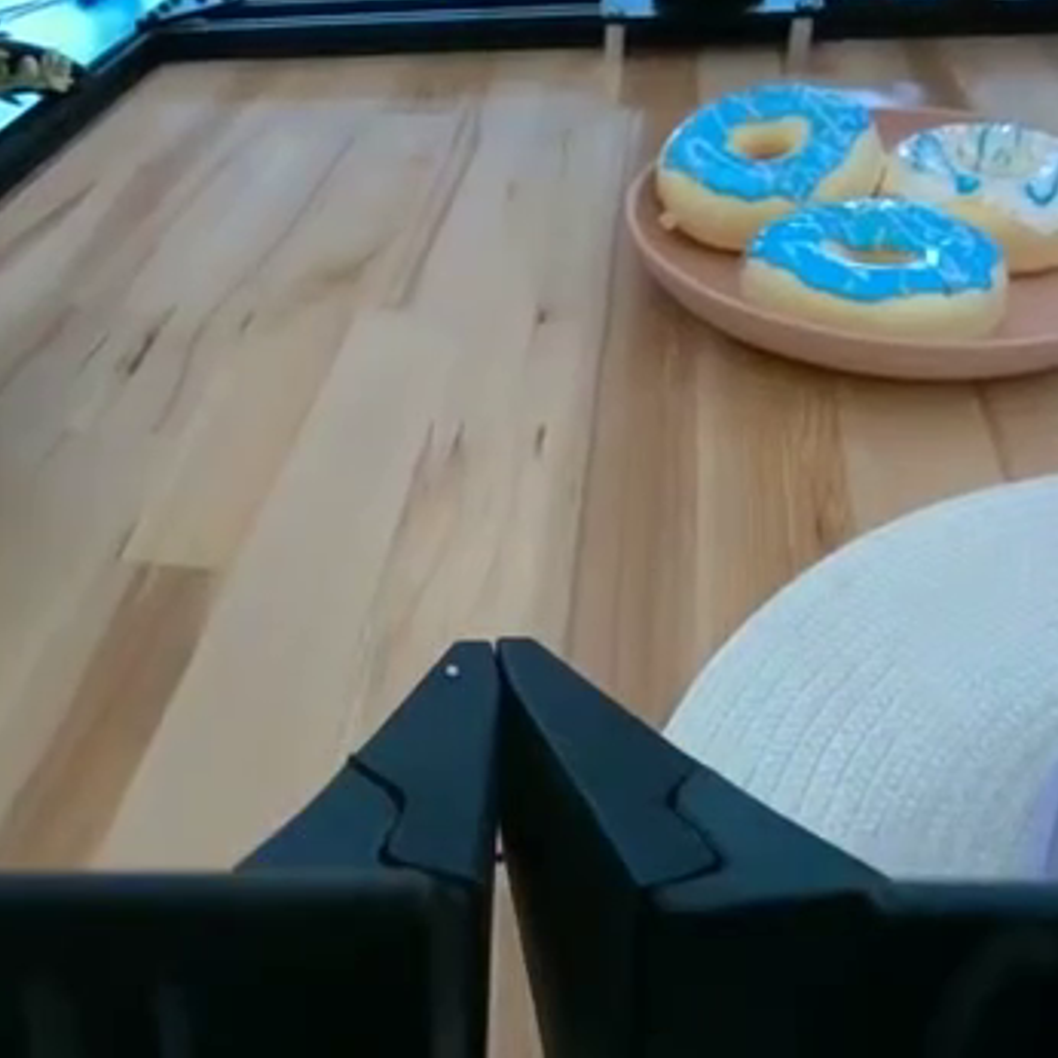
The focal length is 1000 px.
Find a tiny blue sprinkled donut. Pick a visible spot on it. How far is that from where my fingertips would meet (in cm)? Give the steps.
Where the fingertips would meet: at (502, 693), depth ≈ 11.0 cm
Tiny blue sprinkled donut: at (869, 264), depth ≈ 31.8 cm
Ahead = object depth - fingertip depth = 31.8 - 11.0 = 20.8 cm
Right of the fingertips ≈ 13.8 cm
Down from the fingertips ≈ -10.1 cm
Distance = sqrt(ahead^2 + right^2 + down^2) = sqrt(20.8^2 + 13.8^2 + (-10.1)^2) = 26.9 cm
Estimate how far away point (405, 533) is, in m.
0.293
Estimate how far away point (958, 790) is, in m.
0.209
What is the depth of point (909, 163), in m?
0.364
